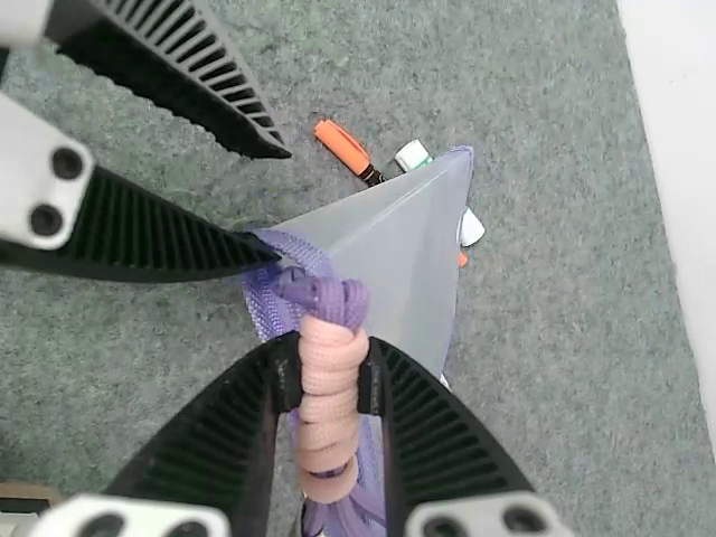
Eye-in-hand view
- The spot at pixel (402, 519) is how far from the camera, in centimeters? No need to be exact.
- 8 cm
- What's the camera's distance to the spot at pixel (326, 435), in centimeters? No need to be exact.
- 11 cm
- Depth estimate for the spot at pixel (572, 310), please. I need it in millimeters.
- 411 mm
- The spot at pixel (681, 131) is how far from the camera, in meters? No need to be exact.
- 0.43 m
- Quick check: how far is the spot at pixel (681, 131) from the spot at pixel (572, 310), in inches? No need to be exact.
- 7 in
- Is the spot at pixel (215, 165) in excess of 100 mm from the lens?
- yep
